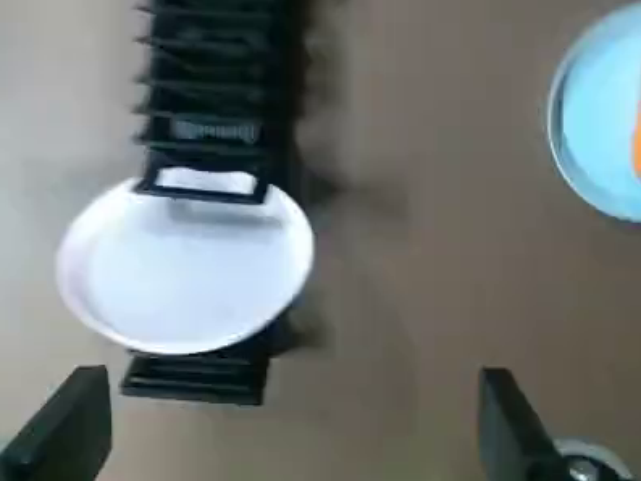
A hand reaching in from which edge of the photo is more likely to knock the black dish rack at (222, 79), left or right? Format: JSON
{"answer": "left"}
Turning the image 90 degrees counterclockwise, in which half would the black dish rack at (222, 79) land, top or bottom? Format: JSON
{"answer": "bottom"}
